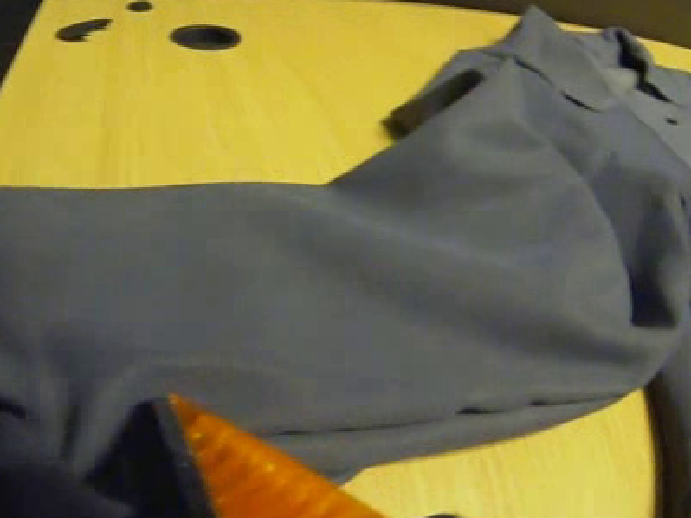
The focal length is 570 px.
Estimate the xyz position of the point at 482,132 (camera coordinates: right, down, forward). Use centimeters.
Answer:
(6.8, -6.1, 25.1)

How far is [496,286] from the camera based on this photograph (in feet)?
0.639

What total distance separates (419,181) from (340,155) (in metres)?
0.069

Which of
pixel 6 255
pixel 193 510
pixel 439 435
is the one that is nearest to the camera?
pixel 193 510

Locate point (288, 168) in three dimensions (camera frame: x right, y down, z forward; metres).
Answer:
(-0.027, -0.049, 0.267)

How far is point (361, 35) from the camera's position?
41.6 cm

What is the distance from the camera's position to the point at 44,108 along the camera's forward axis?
264 millimetres

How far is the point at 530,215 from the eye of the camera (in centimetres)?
23.5

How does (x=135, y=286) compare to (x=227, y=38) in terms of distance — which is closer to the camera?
(x=135, y=286)

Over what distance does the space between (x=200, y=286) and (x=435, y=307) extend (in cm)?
8.1

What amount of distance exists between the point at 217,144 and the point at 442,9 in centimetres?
36.8

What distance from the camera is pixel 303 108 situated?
1.032 feet

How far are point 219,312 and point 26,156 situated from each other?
15.1 centimetres

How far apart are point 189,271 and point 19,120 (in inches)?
6.83

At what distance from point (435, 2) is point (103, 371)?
1.715 ft

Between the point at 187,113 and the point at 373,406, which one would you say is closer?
the point at 373,406

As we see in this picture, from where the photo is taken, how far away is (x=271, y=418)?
15.4cm

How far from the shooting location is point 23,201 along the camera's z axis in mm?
158

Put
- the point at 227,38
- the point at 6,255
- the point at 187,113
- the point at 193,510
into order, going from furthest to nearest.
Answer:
the point at 227,38 → the point at 187,113 → the point at 6,255 → the point at 193,510

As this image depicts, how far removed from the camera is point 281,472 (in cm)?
11.4

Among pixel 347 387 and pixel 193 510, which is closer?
pixel 193 510

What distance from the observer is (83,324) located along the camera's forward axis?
0.146 meters

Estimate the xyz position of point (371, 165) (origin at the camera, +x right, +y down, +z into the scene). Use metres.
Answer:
(0.012, -0.043, 0.236)
